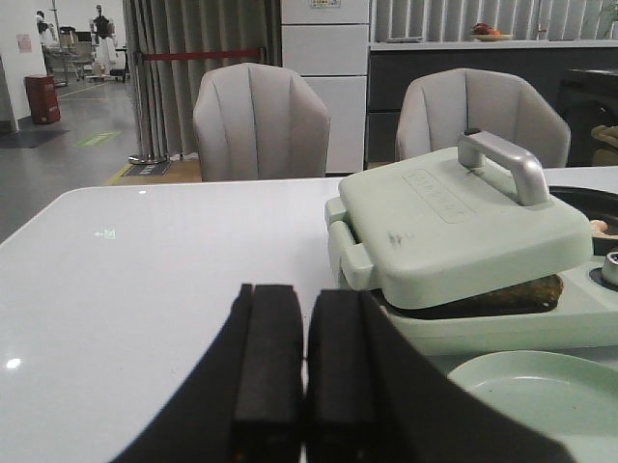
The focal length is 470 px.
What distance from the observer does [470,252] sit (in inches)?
14.00

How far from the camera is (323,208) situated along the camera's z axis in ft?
2.496

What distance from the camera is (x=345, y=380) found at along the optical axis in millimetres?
85

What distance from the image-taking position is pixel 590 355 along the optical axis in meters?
0.408

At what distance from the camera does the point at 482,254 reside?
35.3cm

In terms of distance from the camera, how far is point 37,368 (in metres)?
0.402

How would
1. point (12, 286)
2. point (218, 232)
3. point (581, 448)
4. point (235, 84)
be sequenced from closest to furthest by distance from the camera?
point (581, 448) < point (12, 286) < point (218, 232) < point (235, 84)

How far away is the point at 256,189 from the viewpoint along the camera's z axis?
33.66 inches

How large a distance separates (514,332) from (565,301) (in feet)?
0.175

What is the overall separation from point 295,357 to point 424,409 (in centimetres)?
2.7

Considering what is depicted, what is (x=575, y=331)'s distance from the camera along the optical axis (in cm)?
37.6

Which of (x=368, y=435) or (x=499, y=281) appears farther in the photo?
(x=499, y=281)

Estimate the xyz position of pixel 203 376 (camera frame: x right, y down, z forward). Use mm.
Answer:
(-18, 28, 79)

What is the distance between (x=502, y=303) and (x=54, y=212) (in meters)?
0.674

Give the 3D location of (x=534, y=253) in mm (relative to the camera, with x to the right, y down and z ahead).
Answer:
(165, 32, 351)

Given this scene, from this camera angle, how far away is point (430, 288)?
353 millimetres

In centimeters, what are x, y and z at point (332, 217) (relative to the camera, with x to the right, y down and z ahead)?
(2.4, 0.8, 50.7)

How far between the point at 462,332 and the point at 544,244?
0.089 m

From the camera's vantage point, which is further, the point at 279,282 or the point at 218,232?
the point at 218,232

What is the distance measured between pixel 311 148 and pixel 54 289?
1.276 meters

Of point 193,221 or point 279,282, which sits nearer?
point 279,282

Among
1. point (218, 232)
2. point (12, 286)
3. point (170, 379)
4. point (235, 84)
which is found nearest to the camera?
point (170, 379)

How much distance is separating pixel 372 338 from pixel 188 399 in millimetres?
35
